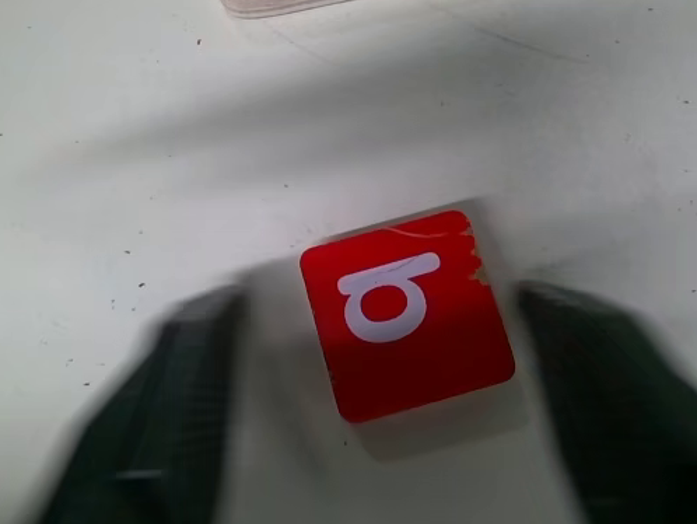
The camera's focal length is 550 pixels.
Prompt: Find the depth of the surface at column 231, row 11.
Response: about 11.8 cm

Prompt: Find the depth of the surface at column 49, row 273.
Response: about 11.1 cm

Prompt: Find the depth of the surface at column 615, row 140.
Response: about 12.1 cm

Prompt: Find the depth of the surface at column 172, row 220.
Response: about 11.3 cm

Prompt: Find the depth of the surface at column 535, row 290.
Response: about 11.2 cm

Prompt: Find the depth of the surface at column 95, row 311.
Response: about 11.0 cm

